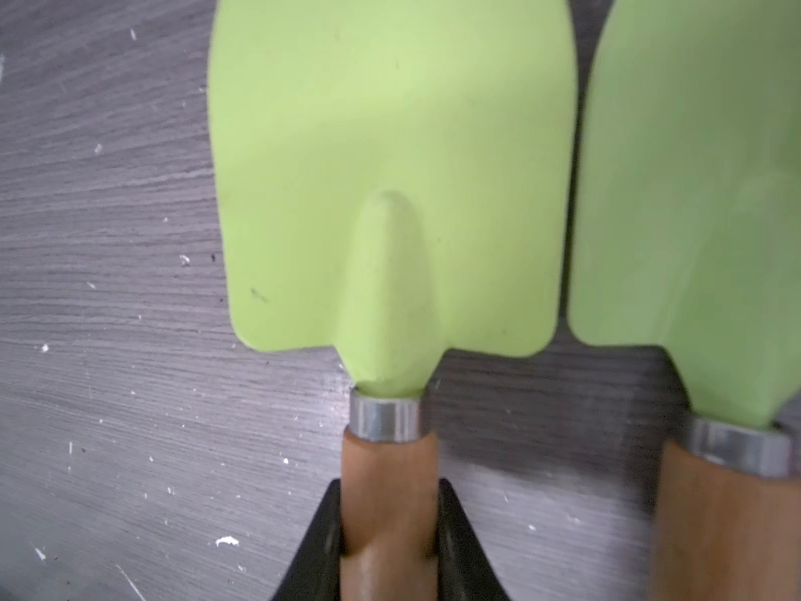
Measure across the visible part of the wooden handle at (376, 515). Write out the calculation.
Actual span ≈ 2.2 cm
Edges: (341, 515), (437, 516)
Apparent span = √((437 - 341)² + (516 - 515)²) = 96 px
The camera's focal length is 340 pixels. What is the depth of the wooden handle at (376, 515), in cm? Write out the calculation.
Distance = focal length · actual span / apparent span = 340 · 2.2 / 96 = 7.8 cm
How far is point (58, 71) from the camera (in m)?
0.13
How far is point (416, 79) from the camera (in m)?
0.07
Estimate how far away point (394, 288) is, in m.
0.08
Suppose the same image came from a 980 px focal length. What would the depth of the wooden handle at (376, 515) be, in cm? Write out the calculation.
Distance = focal length · actual span / apparent span = 980 · 2.2 / 96 = 22.5 cm
